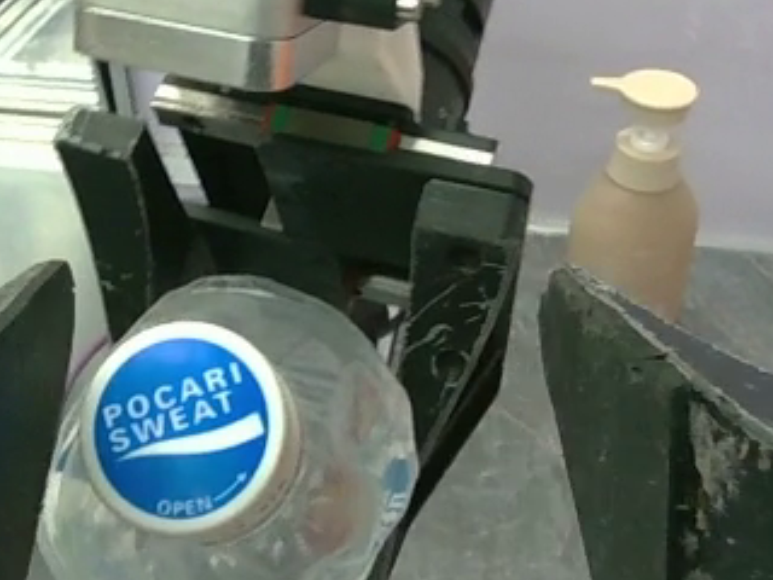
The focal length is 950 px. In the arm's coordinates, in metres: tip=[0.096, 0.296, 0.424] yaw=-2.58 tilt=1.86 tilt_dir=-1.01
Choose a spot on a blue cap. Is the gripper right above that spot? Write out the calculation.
Blue cap: pixel (187, 428)
Going straight down, the gripper lands at: (314, 459)
Offset right in the image ~ -0.017 m
Offset up in the image ~ -0.022 m (measured parallel to the ground, though from here the point appears above the landing spot)
Image right, in the arm's axes = (cos(yaw), sin(yaw)) = (cos(-2.58), sin(-2.58)) = (-0.846, -0.533)
Image up, in the arm's axes = (-sin(yaw), cos(yaw)) = (0.533, -0.846)
Move = offset right * image right + offset up * image up = -0.017 * (-0.846, -0.533) + (-0.022) * (0.533, -0.846) = (0.003, 0.028) m
Target = tip + move = (0.096, 0.296) + (0.003, 0.028) = (0.099, 0.324) m
Distance to move = sqrt(0.003**2 + 0.028**2) = 0.028 m
Lined up (within 0.02 m)? 0.028 >= 0.02, so no
